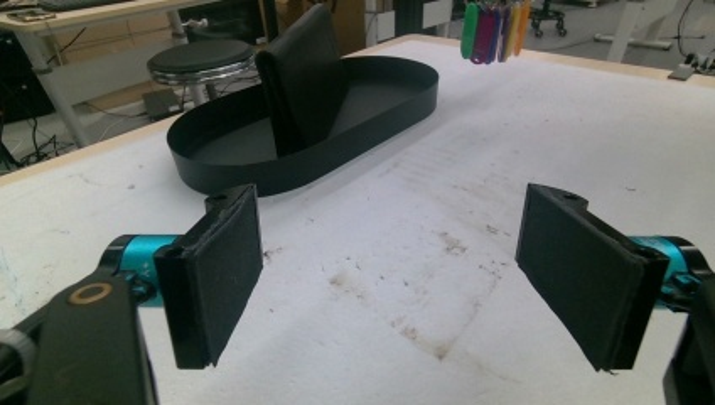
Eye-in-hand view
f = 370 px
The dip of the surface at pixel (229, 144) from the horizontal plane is 2 degrees.
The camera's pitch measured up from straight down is 53 degrees.
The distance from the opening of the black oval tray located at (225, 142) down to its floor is 29 mm.
